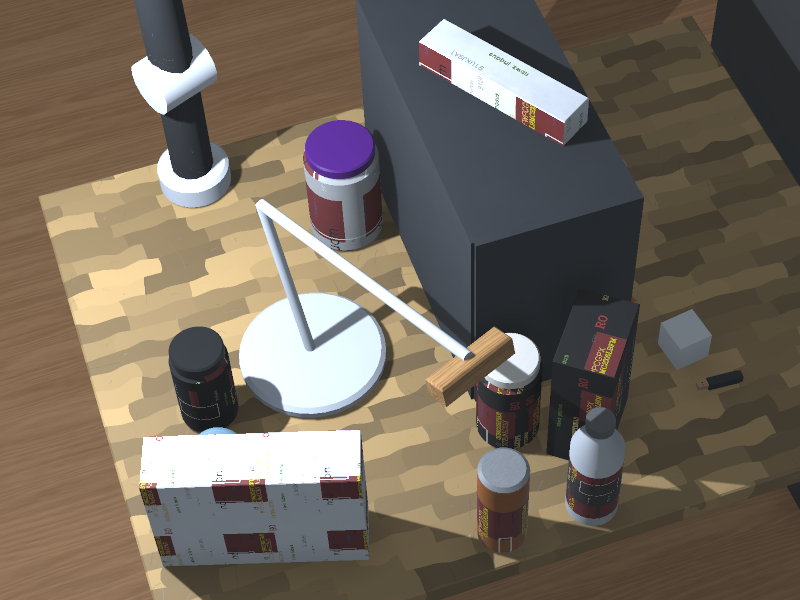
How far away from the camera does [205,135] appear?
2.06 m

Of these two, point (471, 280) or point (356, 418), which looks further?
point (356, 418)

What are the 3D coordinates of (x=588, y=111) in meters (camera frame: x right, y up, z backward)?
(0.197, 0.197, -1.808)

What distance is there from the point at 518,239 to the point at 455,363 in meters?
0.16

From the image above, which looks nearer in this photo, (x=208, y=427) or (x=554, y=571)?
(x=208, y=427)

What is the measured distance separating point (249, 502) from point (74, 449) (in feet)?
3.24

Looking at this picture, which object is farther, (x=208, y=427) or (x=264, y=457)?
(x=208, y=427)

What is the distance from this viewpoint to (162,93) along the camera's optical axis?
1946mm

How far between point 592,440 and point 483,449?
19.8 centimetres

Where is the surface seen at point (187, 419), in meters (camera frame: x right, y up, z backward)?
(-0.235, -0.132, -1.909)

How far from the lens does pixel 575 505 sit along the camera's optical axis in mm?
1819

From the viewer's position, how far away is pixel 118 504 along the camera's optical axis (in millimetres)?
2584

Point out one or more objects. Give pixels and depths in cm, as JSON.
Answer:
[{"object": "box", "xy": [503, 82], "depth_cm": 178.6}, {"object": "jar", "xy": [203, 379], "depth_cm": 183.6}]

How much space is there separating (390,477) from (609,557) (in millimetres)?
720

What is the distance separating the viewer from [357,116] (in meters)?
2.20

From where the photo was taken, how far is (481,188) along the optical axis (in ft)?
5.75

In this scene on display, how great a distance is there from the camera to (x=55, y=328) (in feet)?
9.12

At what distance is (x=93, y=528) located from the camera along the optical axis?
2562mm
